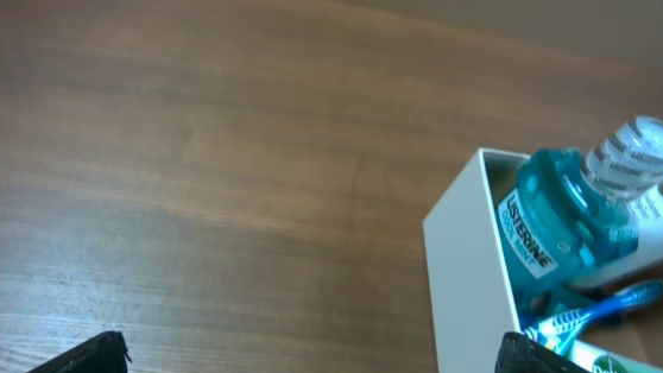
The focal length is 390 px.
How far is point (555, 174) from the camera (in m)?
0.223
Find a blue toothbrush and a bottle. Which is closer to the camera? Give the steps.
Blue toothbrush: pixel (555, 332), depth ≈ 27.4 cm
Bottle: pixel (568, 231), depth ≈ 21.5 cm
Comparison: 21.5 < 27.4
Closer to the camera: bottle
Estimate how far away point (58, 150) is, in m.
0.334
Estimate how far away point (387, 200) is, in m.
0.359
